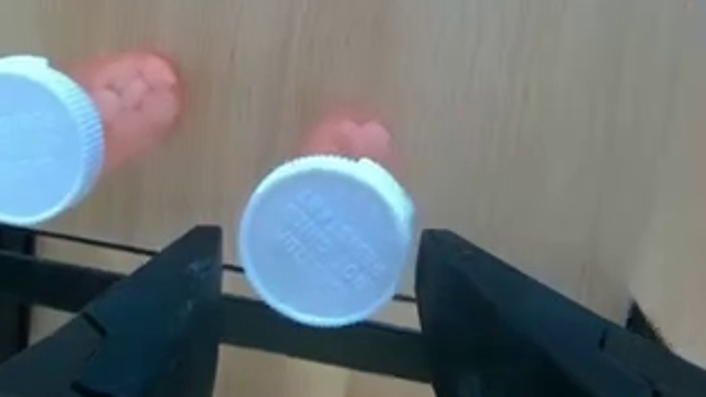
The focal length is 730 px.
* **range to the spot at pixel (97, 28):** 16.4 centimeters
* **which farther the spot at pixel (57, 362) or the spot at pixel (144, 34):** the spot at pixel (144, 34)
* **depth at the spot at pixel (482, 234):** 17.4 centimeters
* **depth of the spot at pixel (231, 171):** 17.2 centimeters
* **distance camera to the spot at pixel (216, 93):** 16.7 centimeters
